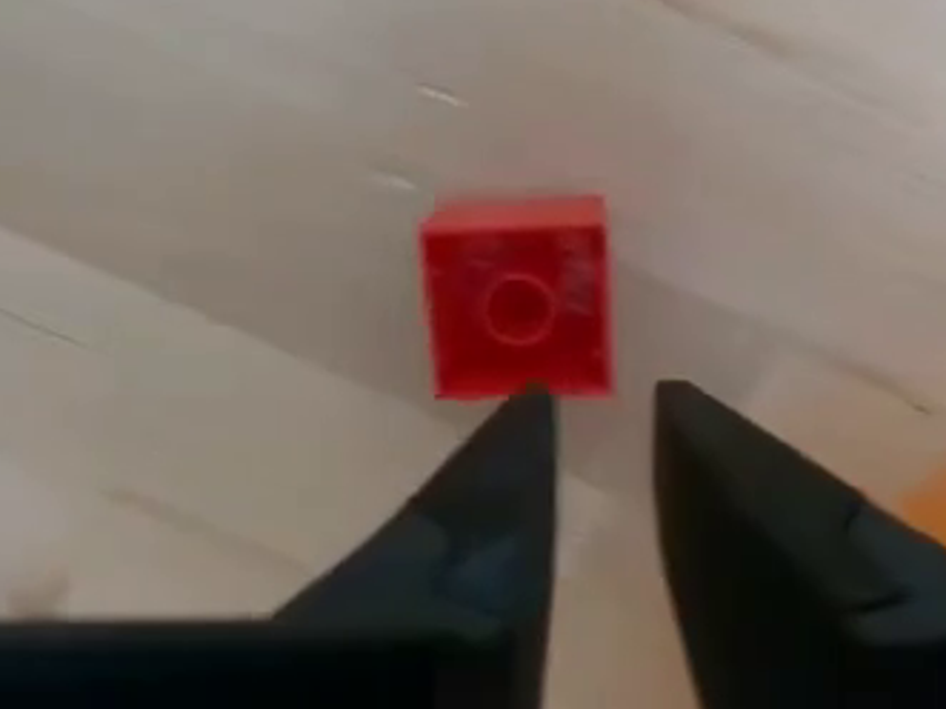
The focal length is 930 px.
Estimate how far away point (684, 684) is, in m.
0.21
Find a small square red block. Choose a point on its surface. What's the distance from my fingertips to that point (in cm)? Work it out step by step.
Where the fingertips would meet: pixel (619, 429), depth ≈ 10.9 cm
Small square red block: pixel (515, 253), depth ≈ 15.6 cm
Ahead = object depth − fingertip depth = 15.6 − 10.9 = 4.7 cm
Right of the fingertips ≈ -1.3 cm
Down from the fingertips ≈ -2.2 cm
Straight-line distance = √(ahead² + right² + down²) = √(4.7² + (-1.3)² + (-2.2)²) = 5.3 cm
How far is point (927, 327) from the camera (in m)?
0.18
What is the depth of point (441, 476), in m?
0.08
